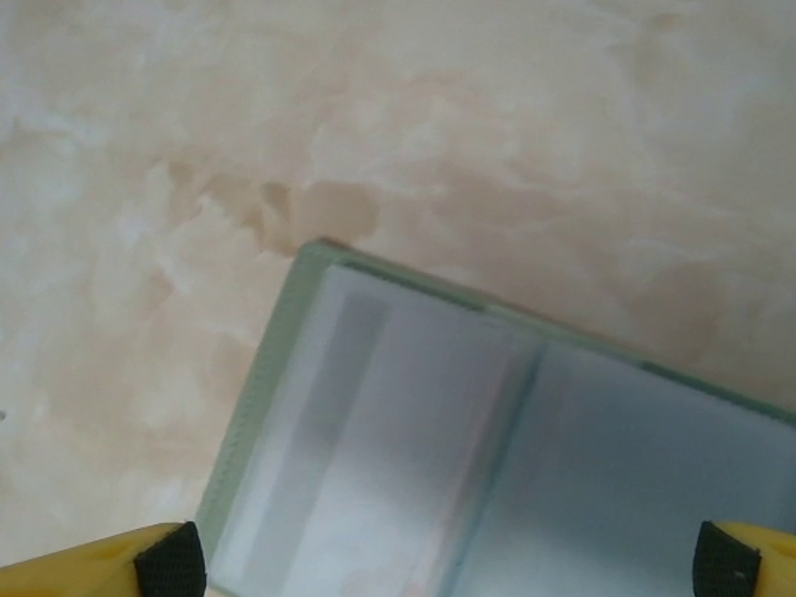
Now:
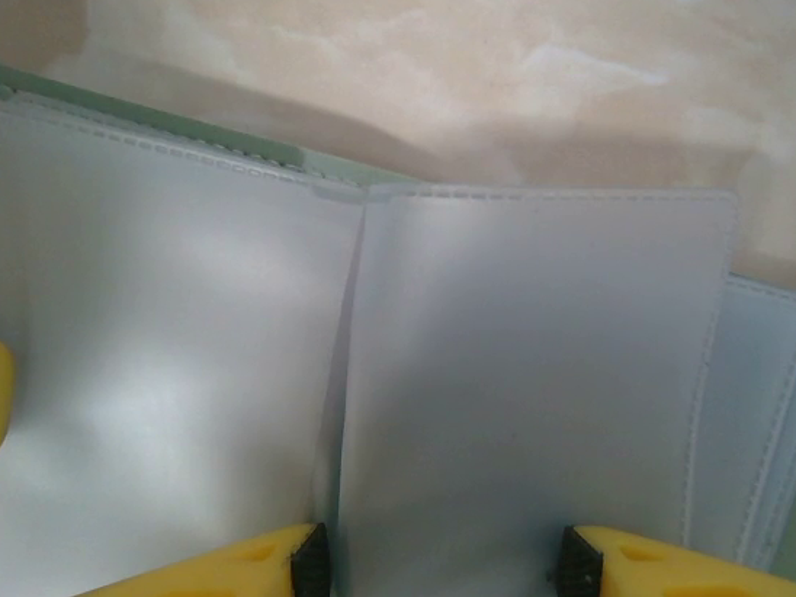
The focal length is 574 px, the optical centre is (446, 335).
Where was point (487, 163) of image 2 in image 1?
[600, 301]
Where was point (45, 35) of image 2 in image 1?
[355, 224]
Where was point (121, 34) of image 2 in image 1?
[395, 224]
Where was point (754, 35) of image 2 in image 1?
[765, 234]
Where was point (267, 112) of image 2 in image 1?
[472, 268]
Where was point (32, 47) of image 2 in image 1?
[347, 229]
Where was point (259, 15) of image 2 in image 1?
[472, 216]
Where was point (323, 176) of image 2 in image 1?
[502, 304]
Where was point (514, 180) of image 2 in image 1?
[617, 312]
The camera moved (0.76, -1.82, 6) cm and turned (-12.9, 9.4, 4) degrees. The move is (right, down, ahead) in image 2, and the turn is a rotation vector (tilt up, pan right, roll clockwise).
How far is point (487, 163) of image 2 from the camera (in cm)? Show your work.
Same point in image 1: (600, 301)
Lens distortion: small
Without the rotation = (600, 301) rotated by (12.9, -9.4, -4) degrees = (499, 162)
Parallax in x = 499 - 487 = 12 px
Pixels from centre = 499 - 446 = 53 px
Depth = (focal length * move right - pixels from centre * move ahead) / parallax = (574 * 0.76 - 53 * 6) / 12 = (436.24 - 318) / 12 = 118.24 / 12 = 9.9 cm
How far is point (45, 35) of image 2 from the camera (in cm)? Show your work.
Same point in image 1: (355, 224)
Lens distortion: small
Without the rotation = (355, 224) rotated by (12.9, -9.4, -4) degrees = (230, 84)
Parallax in x = 230 - 45 = 185 px
Pixels from centre = 230 - 446 = -216 px
Depth = (focal length * move right - pixels from centre * move ahead) / parallax = (574 * 0.76 - (-216) * 6) / 185 = (436.24 - (-1296)) / 185 = 1732.24 / 185 = 9.4 cm
